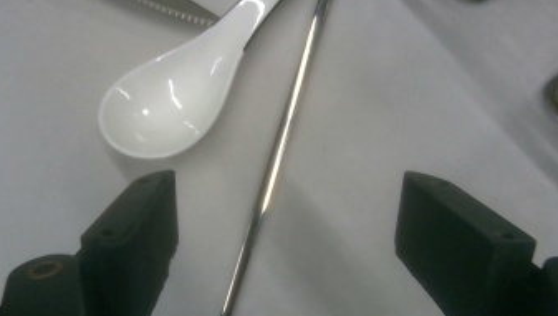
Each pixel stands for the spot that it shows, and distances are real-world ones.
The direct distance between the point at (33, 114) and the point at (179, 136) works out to 7.0 centimetres.
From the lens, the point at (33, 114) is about 15.6 centimetres away.
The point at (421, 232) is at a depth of 9.0 centimetres.
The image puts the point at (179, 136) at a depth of 15.2 centimetres.
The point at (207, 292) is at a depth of 14.4 centimetres.
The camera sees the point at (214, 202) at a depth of 15.2 centimetres.
